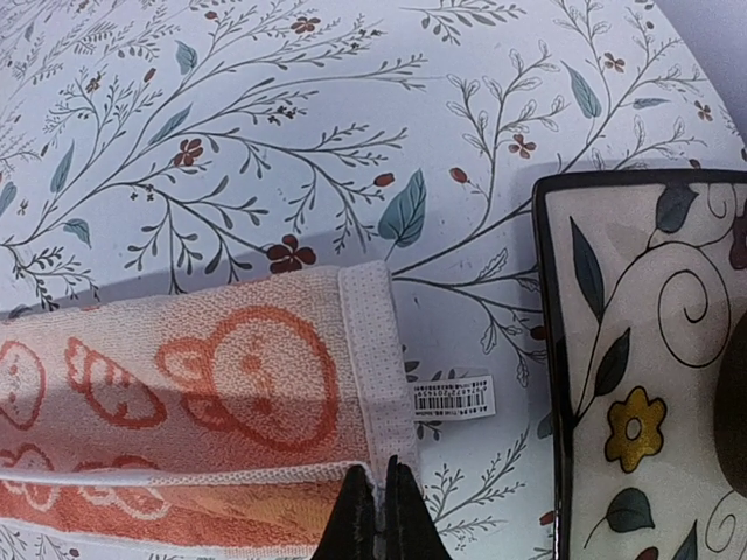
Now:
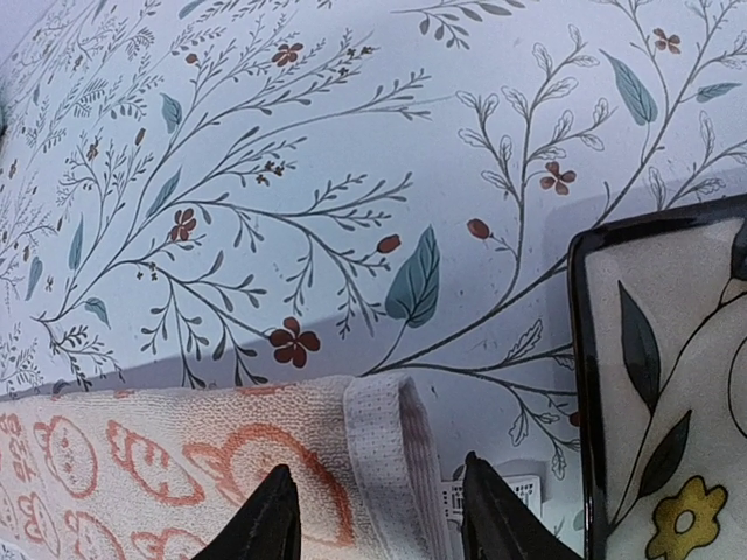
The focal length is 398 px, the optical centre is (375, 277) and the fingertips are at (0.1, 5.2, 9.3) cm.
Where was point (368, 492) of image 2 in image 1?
[359, 359]
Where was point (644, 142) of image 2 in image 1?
[590, 130]
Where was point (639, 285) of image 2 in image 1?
[585, 222]
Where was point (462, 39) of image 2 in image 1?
[455, 37]
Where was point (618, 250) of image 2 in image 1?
[569, 193]
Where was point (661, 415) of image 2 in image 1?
[607, 327]
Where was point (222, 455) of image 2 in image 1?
[206, 347]
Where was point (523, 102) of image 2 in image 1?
[499, 89]
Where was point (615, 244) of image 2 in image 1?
[568, 188]
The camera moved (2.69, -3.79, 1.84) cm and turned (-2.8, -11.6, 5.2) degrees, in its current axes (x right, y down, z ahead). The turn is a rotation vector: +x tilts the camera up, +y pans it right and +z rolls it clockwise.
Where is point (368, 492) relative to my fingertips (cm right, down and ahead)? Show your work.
Same point in image 1: (359, 359)
Lens distortion: too large to triangulate
Depth ≈ 9.7 cm
Right of the camera ≈ -0.2 cm
Down from the camera ≈ 5.8 cm
From the fingertips = (right, down, depth) − fingertips = (-0.2, 5.8, 9.7) − (0.1, 5.2, 9.3) = (-0.3, 0.6, 0.4) cm
If I closed now, would that point be between the fingertips? yes
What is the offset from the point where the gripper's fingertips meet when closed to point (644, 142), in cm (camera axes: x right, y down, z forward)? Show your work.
Same point in image 1: (590, 130)
Lens distortion: too large to triangulate
Depth ≈ 11.4 cm
Right of the camera ≈ 9.6 cm
Down from the camera ≈ -4.8 cm
From the fingertips = (right, down, depth) − fingertips = (9.6, -4.8, 11.4) − (0.1, 5.2, 9.3) = (9.5, -10.0, 2.1) cm
If I closed now, would that point be between the fingertips? no
